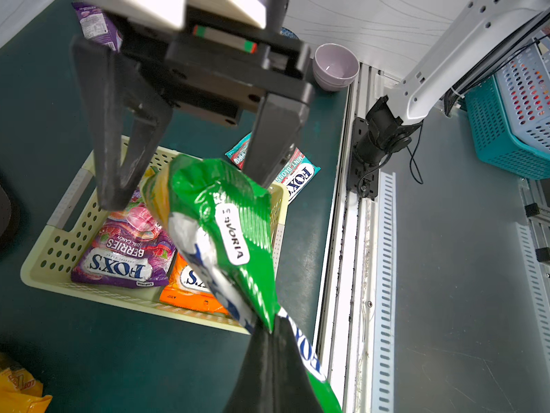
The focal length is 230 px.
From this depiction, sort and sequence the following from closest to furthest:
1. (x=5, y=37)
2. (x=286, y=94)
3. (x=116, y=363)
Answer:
(x=286, y=94), (x=116, y=363), (x=5, y=37)

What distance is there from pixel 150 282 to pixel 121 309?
62 mm

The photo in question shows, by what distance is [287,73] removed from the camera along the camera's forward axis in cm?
10.1

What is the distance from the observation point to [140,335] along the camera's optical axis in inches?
13.09

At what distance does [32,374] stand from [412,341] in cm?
56.4

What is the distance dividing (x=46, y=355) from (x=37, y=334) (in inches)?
1.15

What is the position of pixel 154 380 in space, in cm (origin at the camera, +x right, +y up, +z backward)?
(-16.5, -22.2, -32.0)

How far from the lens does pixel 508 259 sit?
0.532 m

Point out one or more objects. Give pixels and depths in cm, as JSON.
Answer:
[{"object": "green candy bag", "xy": [226, 221], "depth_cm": 8.9}, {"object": "purple bag", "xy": [121, 250], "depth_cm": 32.7}, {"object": "lilac bowl", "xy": [334, 66], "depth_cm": 57.7}]

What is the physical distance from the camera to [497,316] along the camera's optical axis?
0.475 m

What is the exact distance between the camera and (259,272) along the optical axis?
0.087 metres

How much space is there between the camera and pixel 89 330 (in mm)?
321

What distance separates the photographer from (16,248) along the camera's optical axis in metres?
0.333

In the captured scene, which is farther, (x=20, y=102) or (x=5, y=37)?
(x=5, y=37)

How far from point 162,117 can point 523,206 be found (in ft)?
2.817

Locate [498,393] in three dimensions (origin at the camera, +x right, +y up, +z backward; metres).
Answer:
(0.399, -0.312, -0.422)

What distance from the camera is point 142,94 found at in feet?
0.357

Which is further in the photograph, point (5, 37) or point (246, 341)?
point (5, 37)
